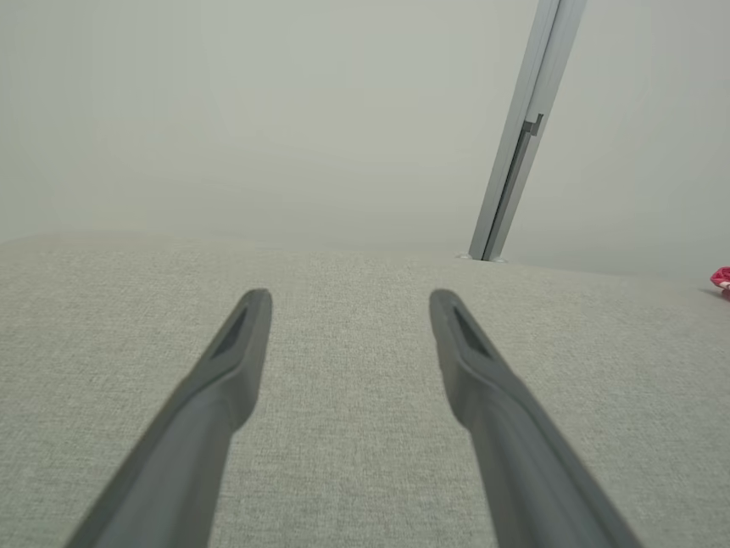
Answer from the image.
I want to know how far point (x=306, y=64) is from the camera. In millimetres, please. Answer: 638 millimetres
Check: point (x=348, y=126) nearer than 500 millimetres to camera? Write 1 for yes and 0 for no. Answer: 0
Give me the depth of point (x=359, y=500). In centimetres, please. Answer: 20.3 centimetres
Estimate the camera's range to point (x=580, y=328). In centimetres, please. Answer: 35.6 centimetres
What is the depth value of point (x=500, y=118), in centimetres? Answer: 68.1 centimetres
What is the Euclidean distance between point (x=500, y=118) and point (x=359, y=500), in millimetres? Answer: 644 millimetres
